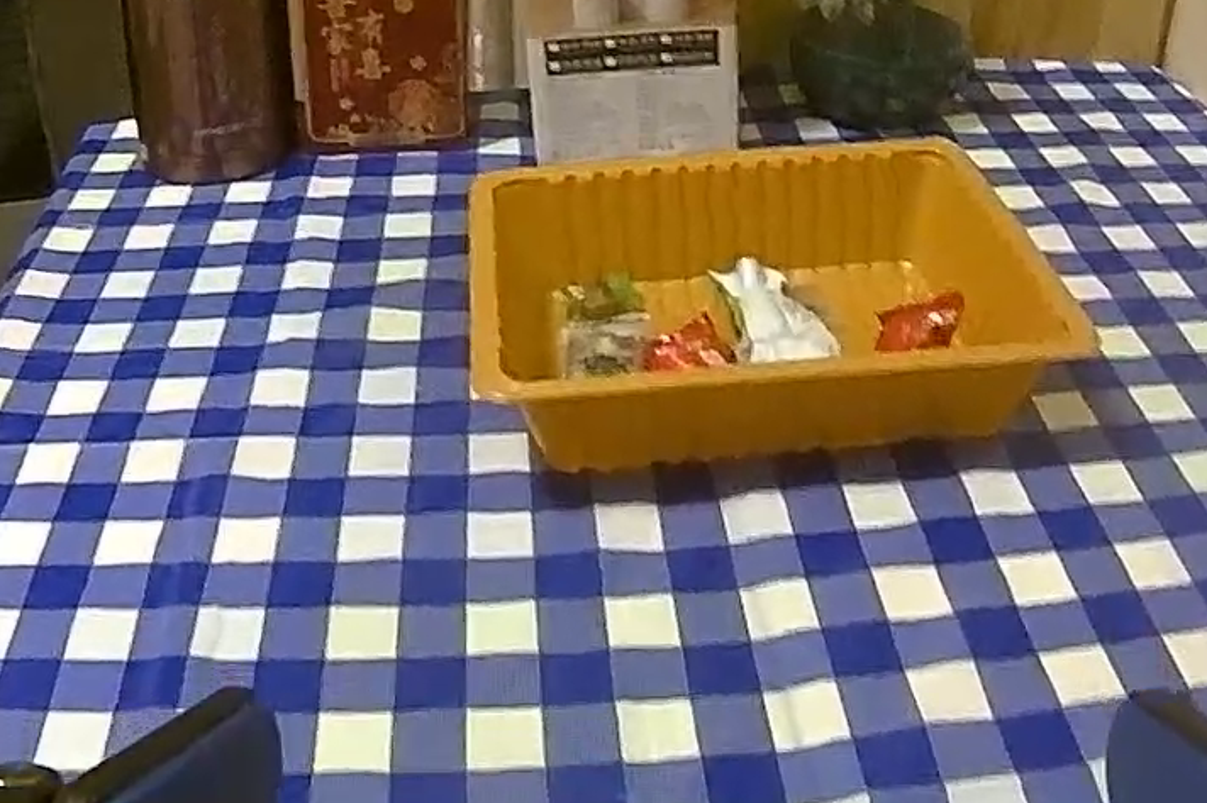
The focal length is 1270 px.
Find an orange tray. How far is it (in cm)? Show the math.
Position in the image: (1045, 295)
Opposite edges: (470, 330), (1058, 278)
Size in pixels = √((1058 - 470)² + (330 - 278)²) = 590 px
Real size ≈ 27.5 cm
Distance = focal length · real size / size in pixels = 1270 · 27.5 / 590 = 59.2 cm
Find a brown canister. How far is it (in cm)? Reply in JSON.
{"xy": [200, 21], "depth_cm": 73.1}
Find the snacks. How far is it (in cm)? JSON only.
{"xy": [756, 322], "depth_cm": 62.3}
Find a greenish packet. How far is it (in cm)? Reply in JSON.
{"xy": [595, 322], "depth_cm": 66.3}
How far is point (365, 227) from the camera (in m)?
0.746
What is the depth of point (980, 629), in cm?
49.0
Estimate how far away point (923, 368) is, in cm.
53.1
